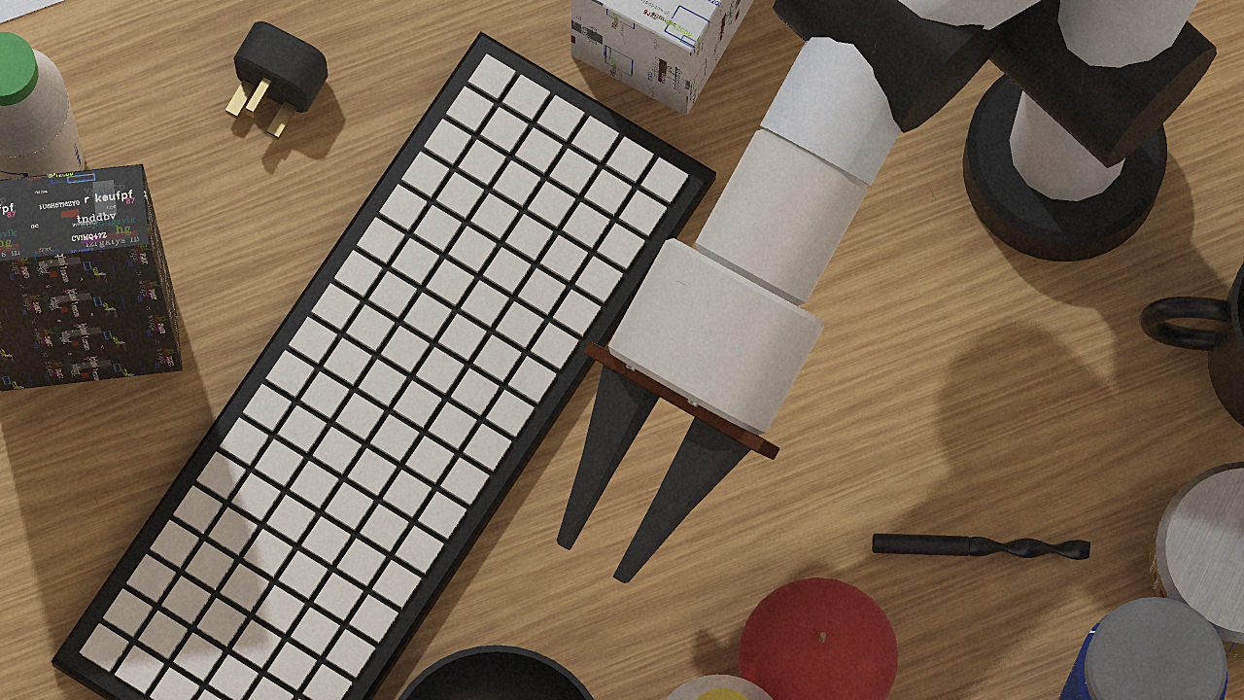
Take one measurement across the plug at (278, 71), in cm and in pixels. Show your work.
Physical span ≈ 4.2 cm
Opposite edges: (254, 117), (296, 38)
Apparent span = √((296 - 254)² + (117 - 38)²) = 89 px
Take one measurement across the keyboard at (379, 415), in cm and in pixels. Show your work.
Physical span ≈ 13.1 cm
Opposite edges: (269, 340), (503, 500)
Apparent span = √((503 - 269)² + (500 - 340)²) = 283 px
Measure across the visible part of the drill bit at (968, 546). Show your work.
Physical span ≈ 9.9 cm
Opposite edges: (872, 543), (1089, 550)
Apparent span = √((1089 - 872)² + (550 - 543)²) = 217 px
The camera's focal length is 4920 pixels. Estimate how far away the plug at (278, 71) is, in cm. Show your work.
Distance = focal length · physical span / apparent span = 4920 · 4.2 / 89 = 232.2 cm
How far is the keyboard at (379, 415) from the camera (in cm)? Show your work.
Distance = focal length · physical span / apparent span = 4920 · 13.1 / 283 = 227.7 cm
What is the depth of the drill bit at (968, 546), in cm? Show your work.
Distance = focal length · physical span / apparent span = 4920 · 9.9 / 217 = 224.5 cm
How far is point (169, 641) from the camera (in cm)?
221.1
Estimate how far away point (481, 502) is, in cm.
223.5
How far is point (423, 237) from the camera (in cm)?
226.8
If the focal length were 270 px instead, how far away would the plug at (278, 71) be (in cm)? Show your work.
Distance = focal length · physical span / apparent span = 270 · 4.2 / 89 = 12.7 cm
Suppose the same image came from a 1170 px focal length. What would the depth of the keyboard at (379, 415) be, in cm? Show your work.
Distance = focal length · physical span / apparent span = 1170 · 13.1 / 283 = 54.2 cm
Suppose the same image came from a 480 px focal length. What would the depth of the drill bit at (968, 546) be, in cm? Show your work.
Distance = focal length · physical span / apparent span = 480 · 9.9 / 217 = 21.9 cm
